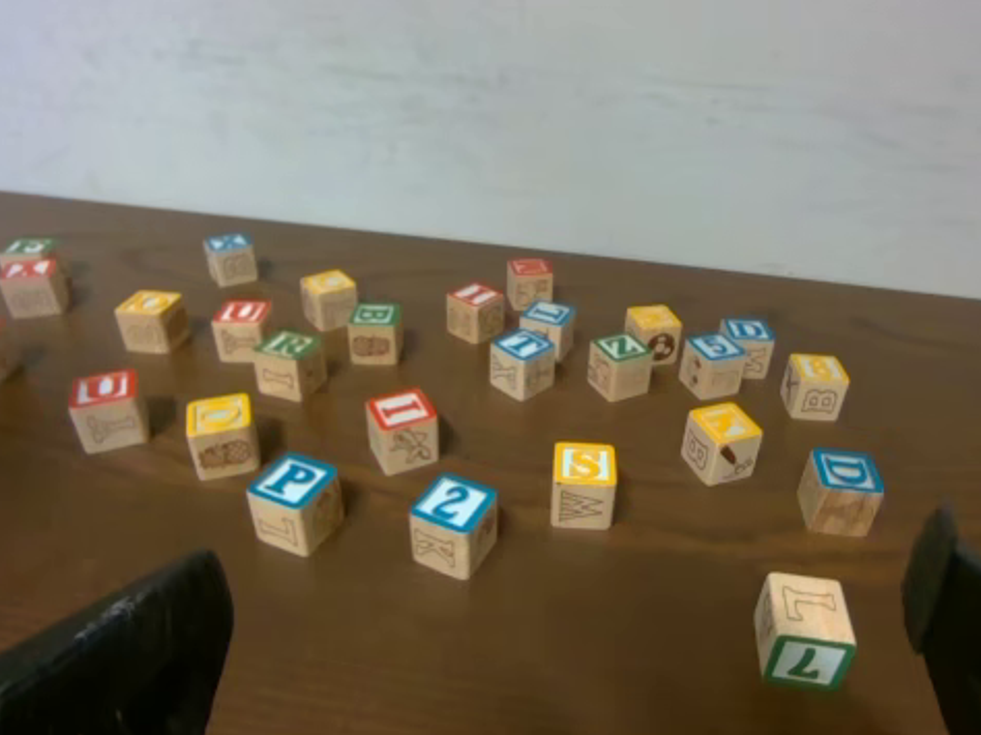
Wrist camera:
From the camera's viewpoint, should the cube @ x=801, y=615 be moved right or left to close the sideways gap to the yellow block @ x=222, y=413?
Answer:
left
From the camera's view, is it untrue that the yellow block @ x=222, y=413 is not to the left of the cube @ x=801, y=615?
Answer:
yes
